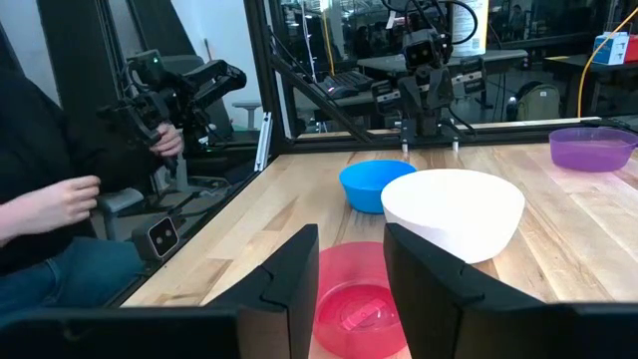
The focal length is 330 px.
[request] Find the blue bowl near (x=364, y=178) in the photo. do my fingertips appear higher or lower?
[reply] lower
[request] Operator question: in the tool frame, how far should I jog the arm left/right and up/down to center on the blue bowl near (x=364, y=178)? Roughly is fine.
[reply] 6 centimetres right / 13 centimetres down
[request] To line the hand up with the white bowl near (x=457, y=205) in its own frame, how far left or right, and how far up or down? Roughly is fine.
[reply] 17 centimetres right / 13 centimetres down
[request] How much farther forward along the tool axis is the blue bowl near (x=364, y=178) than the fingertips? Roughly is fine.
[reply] 42 centimetres
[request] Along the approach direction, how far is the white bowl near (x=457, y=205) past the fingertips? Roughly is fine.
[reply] 31 centimetres
